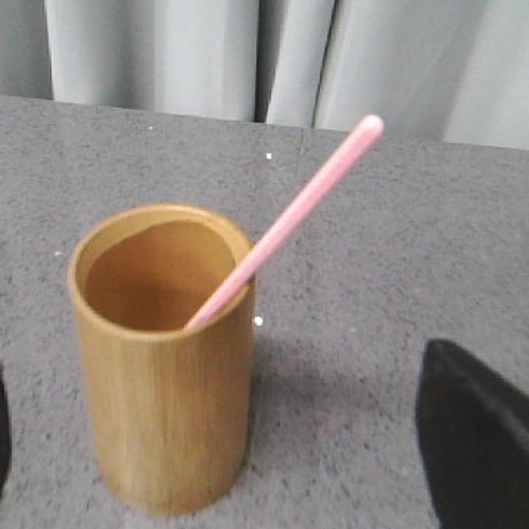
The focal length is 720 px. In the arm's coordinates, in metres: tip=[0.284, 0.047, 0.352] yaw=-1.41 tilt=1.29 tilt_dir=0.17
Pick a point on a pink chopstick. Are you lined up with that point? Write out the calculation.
Pink chopstick: pixel (367, 131)
Going straight down, the gripper lands: below the image
Gap right in the image: about 0.048 m
Gap up in the image: about 0.133 m
Image right, in the arm's axes = (cos(yaw), sin(yaw)) = (cos(-1.41), sin(-1.41)) = (0.160, -0.987)
Image up, in the arm's axes = (-sin(yaw), cos(yaw)) = (0.987, 0.160)
Move = gap right * image right + gap up * image up = 0.048 * (0.160, -0.987) + 0.133 * (0.987, 0.160) = (0.139, -0.026) m
New position = tip + move = (0.284, 0.047) + (0.139, -0.026) = (0.423, 0.021) m
Distance to move = sqrt(0.139^2 + (-0.026)^2) = 0.141 m
Lined up (within 0.02 m)? 0.141 >= 0.02, so no
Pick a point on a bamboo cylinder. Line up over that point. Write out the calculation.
Bamboo cylinder: pixel (168, 386)
Going straight down, the gripper lands: below the image
Gap right in the image: about -0.026 m
Gap up in the image: about 0.115 m
Image right, in the arm's axes = (cos(yaw), sin(yaw)) = (cos(-1.41), sin(-1.41)) = (0.160, -0.987)
Image up, in the arm's axes = (-sin(yaw), cos(yaw)) = (0.987, 0.160)
Move = gap right * image right + gap up * image up = -0.026 * (0.160, -0.987) + 0.115 * (0.987, 0.160) = (0.109, 0.044) m
New position = tip + move = (0.284, 0.047) + (0.109, 0.044) = (0.393, 0.091) m
Distance to move = sqrt(0.109^2 + 0.044^2) = 0.118 m
Already lined up (within 0.02 m)? 0.118 >= 0.02, so no
